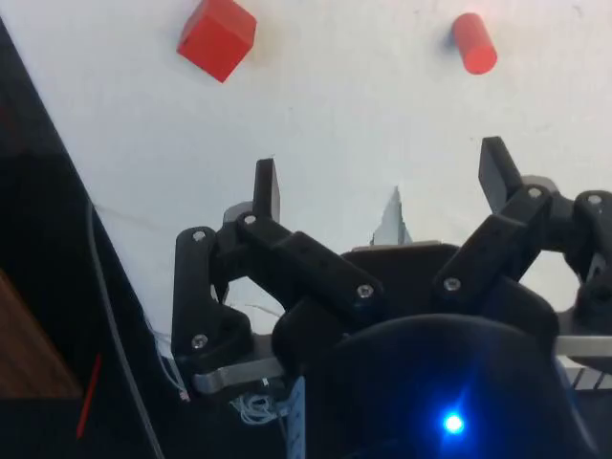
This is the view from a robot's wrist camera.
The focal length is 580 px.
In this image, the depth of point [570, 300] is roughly 84.8 centimetres.
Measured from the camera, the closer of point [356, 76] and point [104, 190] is point [356, 76].
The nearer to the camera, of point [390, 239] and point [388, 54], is point [388, 54].
